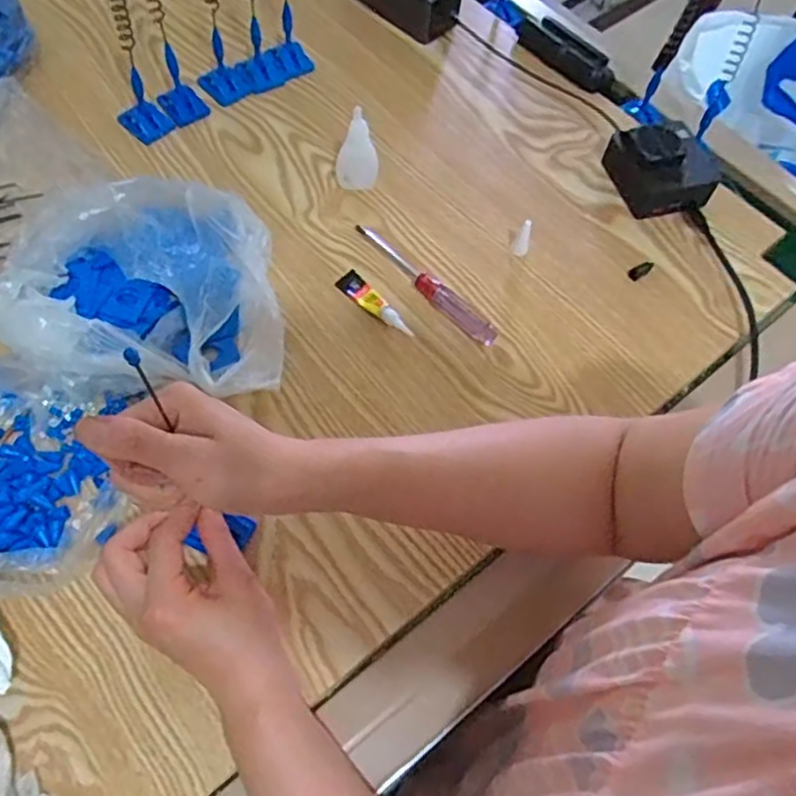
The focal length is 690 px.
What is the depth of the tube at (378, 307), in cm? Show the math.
Edge pixels: (341, 276), (410, 336)
Real size ≈ 7.2 cm
Size in pixels = √((410 − 341)² + (336 − 276)²) = 91 px
Depth = focal length × real size / size in pixels = 690 × 7.2 / 91 = 54.6 cm
